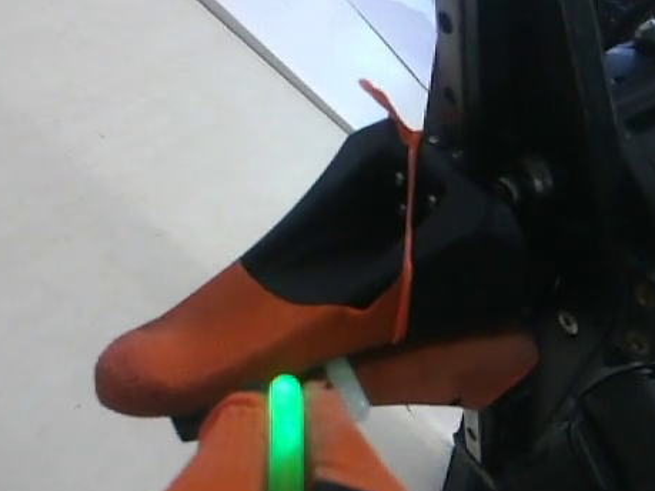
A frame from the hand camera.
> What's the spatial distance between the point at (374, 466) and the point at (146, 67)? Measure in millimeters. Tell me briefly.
Approximately 676 millimetres.
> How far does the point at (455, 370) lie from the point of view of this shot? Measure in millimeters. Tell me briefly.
Somewhere near 182 millimetres.
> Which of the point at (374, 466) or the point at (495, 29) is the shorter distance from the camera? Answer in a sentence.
It's the point at (374, 466).
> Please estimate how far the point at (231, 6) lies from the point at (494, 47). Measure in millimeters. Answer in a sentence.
My estimate is 844 millimetres.
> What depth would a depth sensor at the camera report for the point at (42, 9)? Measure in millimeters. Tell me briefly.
Around 657 millimetres.
